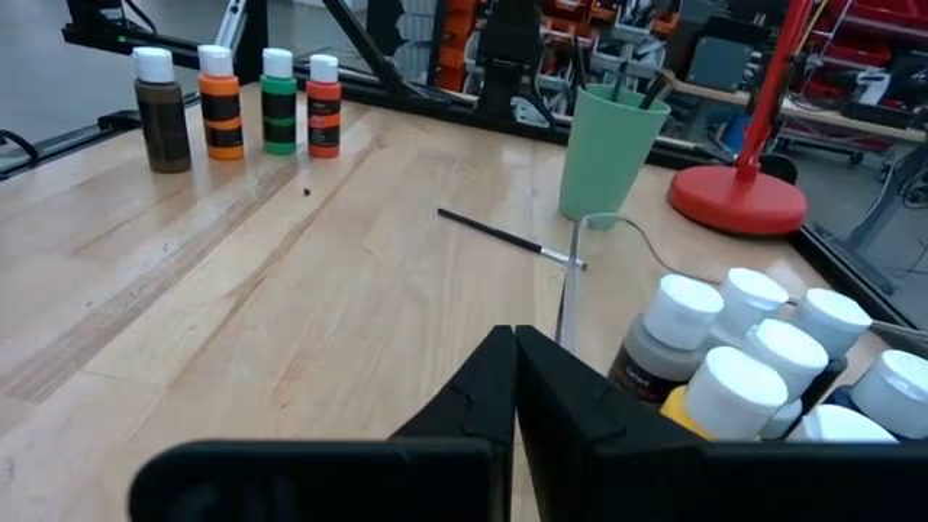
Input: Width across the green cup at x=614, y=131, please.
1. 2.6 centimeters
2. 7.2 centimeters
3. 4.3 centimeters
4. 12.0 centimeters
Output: 2
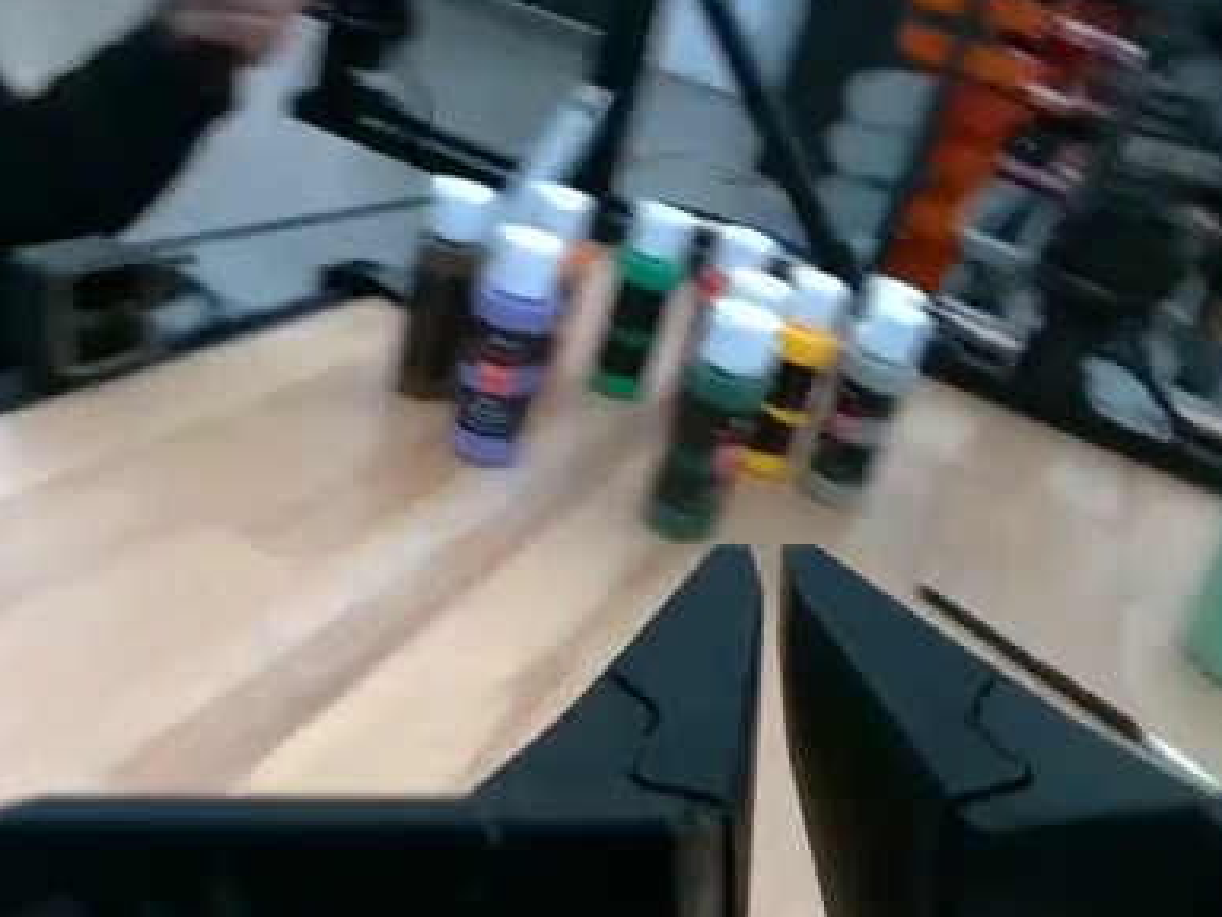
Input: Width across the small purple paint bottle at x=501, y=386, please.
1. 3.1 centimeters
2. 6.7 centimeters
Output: 1
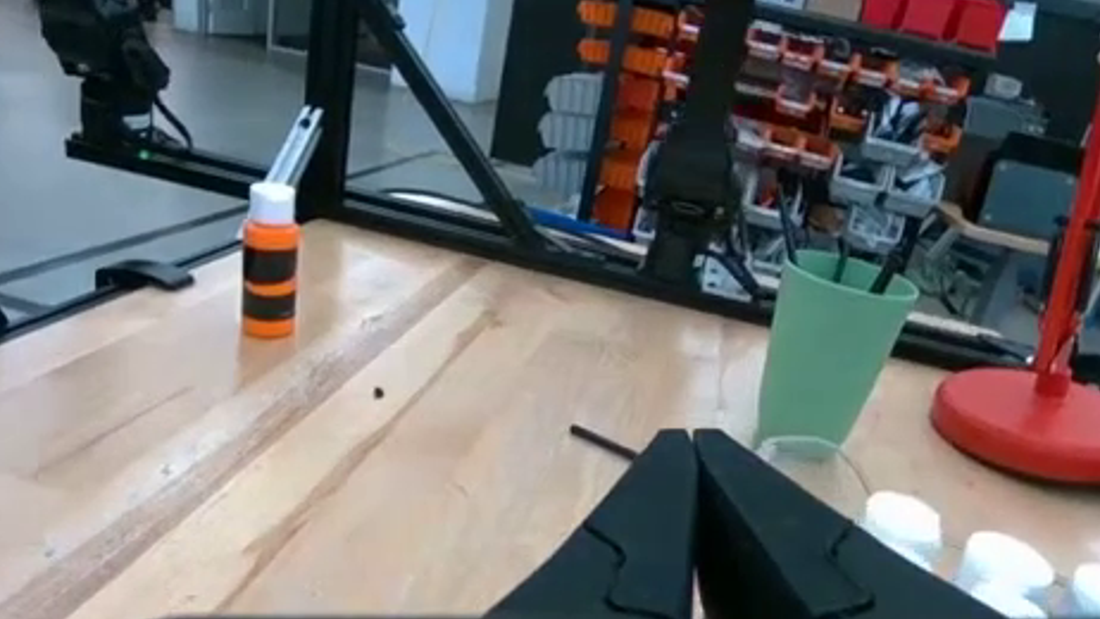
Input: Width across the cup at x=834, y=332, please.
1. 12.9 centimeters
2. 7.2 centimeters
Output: 2
